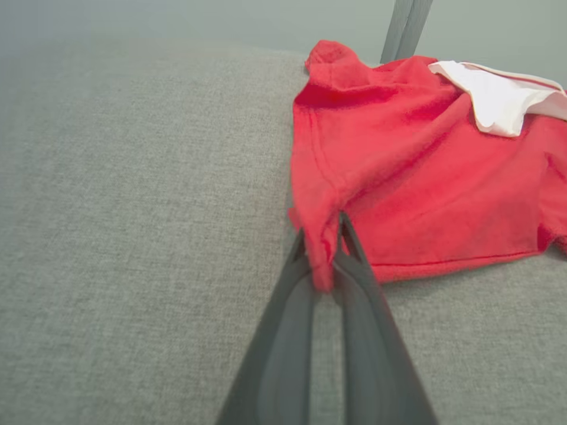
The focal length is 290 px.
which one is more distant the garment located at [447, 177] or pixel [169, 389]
The garment located at [447, 177]

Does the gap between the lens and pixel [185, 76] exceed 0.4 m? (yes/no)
No

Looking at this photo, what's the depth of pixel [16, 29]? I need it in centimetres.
63.6 cm

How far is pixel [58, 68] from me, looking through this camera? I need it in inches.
10.8 in

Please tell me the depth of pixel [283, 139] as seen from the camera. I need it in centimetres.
20.5 cm

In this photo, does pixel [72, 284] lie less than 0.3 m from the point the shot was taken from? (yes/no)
Yes

